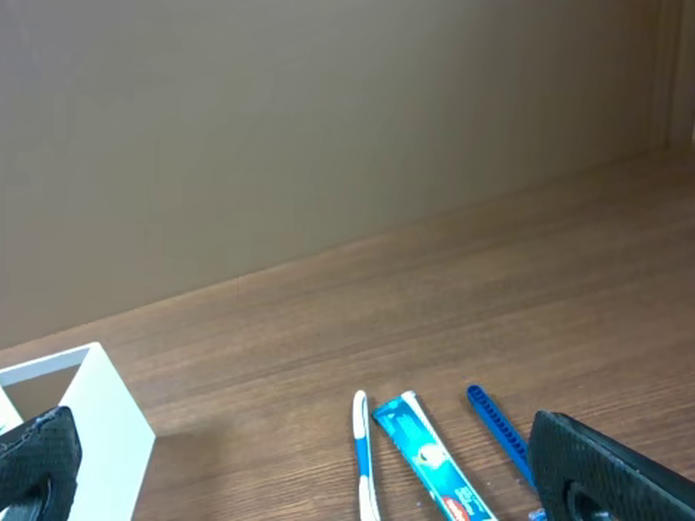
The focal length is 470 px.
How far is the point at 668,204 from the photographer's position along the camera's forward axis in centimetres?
50.8

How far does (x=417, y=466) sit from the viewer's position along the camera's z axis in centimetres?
28.2

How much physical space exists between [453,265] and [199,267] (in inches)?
12.89

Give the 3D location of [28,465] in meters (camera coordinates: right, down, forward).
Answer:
(-0.052, 0.033, 0.072)

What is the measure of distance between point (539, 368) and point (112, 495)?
307 millimetres

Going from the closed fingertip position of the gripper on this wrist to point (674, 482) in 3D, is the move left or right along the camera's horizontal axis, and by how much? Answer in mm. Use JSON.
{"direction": "right", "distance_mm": 52}

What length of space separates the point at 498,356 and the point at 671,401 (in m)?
0.108

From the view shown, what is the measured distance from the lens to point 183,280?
61.8 centimetres

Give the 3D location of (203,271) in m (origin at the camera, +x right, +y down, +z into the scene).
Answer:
(-0.193, 0.015, 0.618)

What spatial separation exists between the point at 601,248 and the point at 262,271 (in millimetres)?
389

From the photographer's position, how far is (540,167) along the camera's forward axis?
2.076ft

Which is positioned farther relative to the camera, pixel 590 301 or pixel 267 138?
pixel 267 138

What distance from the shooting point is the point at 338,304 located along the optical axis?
19.51 inches

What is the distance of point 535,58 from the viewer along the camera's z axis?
0.572 meters

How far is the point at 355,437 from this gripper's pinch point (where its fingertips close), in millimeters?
240

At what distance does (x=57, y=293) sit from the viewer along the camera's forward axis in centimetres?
59.8

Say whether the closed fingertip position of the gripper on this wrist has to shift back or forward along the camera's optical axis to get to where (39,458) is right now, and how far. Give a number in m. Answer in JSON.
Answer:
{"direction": "back", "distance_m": 0.019}

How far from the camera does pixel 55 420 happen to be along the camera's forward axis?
3.20 inches

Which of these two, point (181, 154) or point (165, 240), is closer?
point (181, 154)

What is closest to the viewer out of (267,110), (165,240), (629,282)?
(629,282)

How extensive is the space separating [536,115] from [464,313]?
1.036 ft

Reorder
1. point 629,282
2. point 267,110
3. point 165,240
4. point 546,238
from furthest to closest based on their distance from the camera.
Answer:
point 165,240, point 267,110, point 546,238, point 629,282

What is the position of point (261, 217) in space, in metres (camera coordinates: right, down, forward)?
(-0.112, -0.055, 0.600)

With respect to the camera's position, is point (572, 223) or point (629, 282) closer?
point (629, 282)

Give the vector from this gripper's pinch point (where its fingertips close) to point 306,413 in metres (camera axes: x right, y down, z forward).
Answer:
(-0.026, 0.085, 0.271)

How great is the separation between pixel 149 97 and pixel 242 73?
0.109 meters

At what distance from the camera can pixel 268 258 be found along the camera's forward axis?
62.5 centimetres
